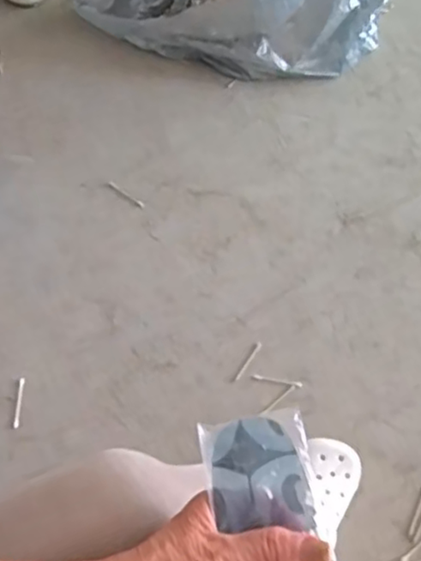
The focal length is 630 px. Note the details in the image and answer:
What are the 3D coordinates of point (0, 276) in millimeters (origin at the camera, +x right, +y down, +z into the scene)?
(-334, -6, 1001)

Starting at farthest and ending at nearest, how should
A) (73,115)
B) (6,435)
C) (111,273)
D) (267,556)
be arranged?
(73,115), (111,273), (6,435), (267,556)

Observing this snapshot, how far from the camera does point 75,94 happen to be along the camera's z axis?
121.5 centimetres

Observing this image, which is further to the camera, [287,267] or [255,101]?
[255,101]

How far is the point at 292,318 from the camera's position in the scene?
1.023 metres

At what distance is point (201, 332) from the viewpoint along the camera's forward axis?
38.98 inches

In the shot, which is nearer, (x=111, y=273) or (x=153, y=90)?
(x=111, y=273)

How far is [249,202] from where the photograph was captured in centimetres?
111.5

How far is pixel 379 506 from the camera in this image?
2.910ft

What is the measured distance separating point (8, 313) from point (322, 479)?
1.722 feet

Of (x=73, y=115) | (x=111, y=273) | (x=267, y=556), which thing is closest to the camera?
(x=267, y=556)

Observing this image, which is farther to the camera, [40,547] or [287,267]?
[287,267]

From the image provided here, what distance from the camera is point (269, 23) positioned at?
1.160 metres

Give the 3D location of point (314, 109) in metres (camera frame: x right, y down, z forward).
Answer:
(0.196, -0.324, 1.203)

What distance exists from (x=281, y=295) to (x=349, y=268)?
130 mm

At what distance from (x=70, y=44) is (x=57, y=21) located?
2.58 inches

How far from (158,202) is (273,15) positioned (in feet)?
1.348

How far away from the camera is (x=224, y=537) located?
0.354 metres

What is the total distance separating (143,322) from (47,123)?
44.6 centimetres

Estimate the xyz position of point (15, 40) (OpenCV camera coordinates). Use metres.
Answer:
(-0.388, -0.477, 1.248)

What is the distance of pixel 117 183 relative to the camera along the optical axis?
1112 mm

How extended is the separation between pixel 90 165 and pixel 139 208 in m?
0.131

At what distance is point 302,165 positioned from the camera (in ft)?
3.773
